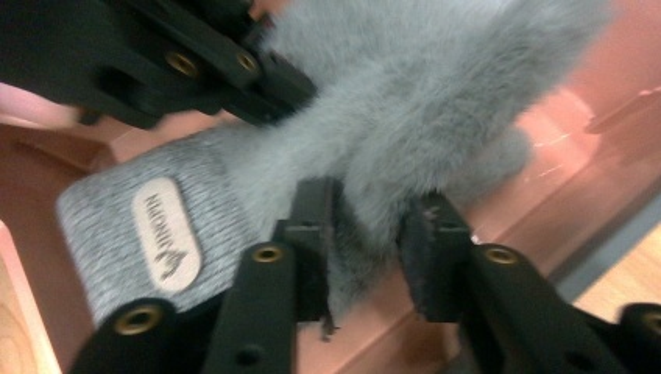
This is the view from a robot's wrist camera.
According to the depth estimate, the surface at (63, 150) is 172 mm from the camera.
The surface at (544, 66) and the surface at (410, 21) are 44 mm apart.
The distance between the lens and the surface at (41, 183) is 158 mm.
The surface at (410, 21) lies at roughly 107 mm from the camera.
